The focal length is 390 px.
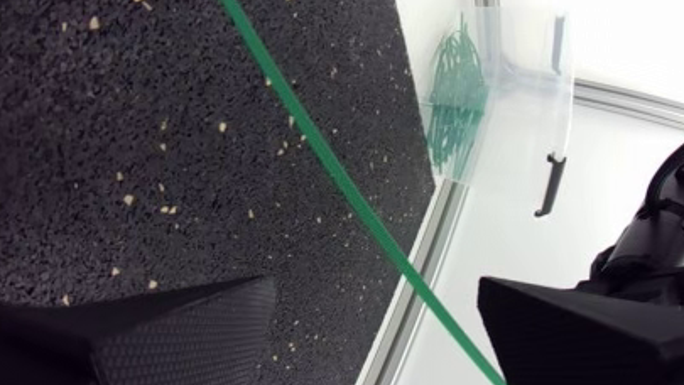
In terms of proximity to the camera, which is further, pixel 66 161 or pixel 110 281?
pixel 110 281

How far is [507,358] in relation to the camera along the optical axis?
0.082 metres

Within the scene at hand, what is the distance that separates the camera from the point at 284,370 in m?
0.276

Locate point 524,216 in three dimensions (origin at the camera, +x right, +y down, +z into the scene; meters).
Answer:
(0.312, 0.044, 0.608)

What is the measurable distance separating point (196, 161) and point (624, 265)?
0.713 ft

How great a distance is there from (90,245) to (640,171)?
31.55 inches

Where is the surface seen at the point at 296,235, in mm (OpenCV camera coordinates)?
(-31, 29, 257)

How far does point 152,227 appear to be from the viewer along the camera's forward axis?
15.4cm

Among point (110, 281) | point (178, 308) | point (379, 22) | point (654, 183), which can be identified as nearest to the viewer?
point (178, 308)

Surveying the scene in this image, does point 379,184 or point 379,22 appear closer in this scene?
point 379,22

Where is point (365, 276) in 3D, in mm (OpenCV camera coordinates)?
(23, 84, 380)

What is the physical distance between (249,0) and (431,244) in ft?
1.604

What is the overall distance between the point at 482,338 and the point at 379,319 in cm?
19.6

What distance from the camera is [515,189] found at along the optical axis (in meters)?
0.448

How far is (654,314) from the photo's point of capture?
0.153ft

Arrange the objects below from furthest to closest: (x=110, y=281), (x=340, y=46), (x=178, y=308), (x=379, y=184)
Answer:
(x=379, y=184) > (x=340, y=46) > (x=110, y=281) > (x=178, y=308)

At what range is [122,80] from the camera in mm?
126

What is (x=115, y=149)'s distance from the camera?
131 millimetres

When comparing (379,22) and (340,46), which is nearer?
(340,46)

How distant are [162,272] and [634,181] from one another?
2.442ft

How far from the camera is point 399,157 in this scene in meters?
0.394

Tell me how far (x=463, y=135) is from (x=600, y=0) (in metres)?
0.414

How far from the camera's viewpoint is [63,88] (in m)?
0.105
